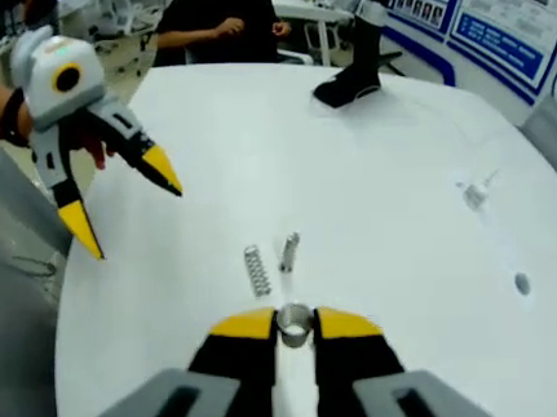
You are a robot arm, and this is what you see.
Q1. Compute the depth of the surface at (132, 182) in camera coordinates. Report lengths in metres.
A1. 0.331 metres.

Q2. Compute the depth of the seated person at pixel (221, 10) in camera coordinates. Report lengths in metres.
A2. 0.831 metres.

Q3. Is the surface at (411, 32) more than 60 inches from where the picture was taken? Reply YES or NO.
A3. YES.

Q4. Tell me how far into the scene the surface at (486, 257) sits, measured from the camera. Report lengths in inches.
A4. 12.0 inches.

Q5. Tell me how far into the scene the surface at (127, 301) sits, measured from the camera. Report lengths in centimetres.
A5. 23.1 centimetres.

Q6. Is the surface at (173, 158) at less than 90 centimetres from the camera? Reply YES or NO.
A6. YES.

